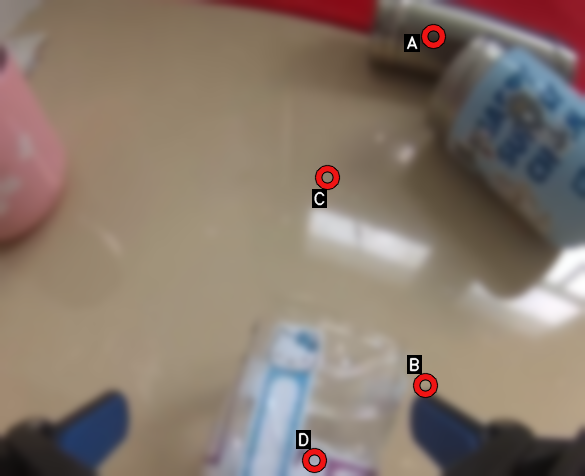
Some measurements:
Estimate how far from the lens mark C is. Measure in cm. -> 25.1
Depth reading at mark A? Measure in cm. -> 25.8
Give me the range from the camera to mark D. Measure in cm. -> 10.9
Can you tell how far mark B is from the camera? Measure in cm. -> 19.6
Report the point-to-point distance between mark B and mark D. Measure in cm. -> 10.5
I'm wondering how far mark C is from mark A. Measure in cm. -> 12.6
